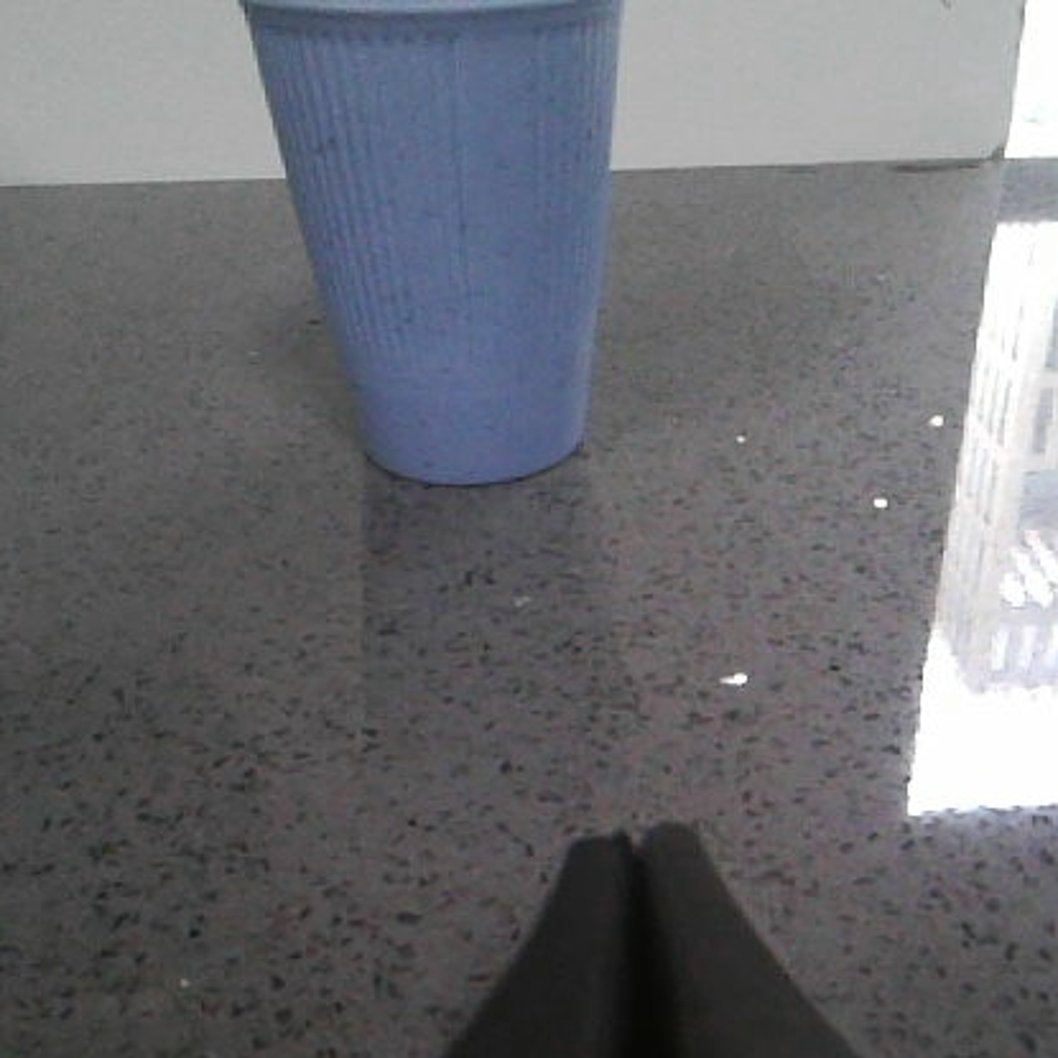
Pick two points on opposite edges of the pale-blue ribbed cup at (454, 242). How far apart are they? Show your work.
Physical size ≈ 6.5 cm
Opposite edges: (307, 242), (605, 242)
Apparent size = 605 - 307 = 298 px
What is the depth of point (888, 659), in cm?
23.8
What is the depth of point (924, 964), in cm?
17.6
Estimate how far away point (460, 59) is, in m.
0.24
